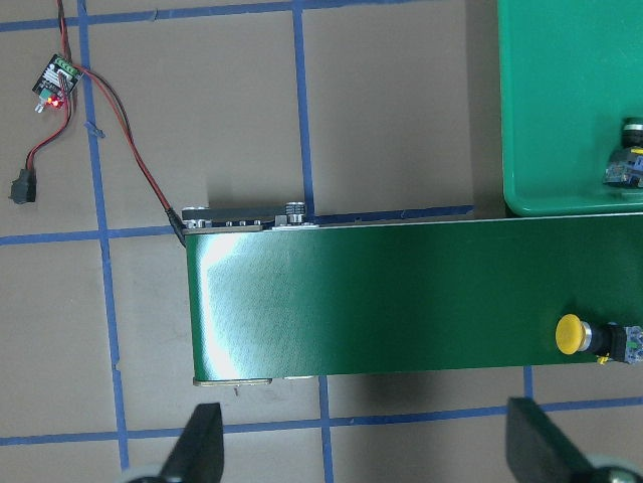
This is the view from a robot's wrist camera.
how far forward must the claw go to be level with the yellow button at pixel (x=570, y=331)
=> 0.284 m
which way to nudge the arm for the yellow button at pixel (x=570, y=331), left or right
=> right
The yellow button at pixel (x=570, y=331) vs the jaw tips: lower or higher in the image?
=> higher
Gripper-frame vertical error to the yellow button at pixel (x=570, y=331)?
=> down: 0.059 m
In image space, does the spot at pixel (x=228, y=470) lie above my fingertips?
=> no
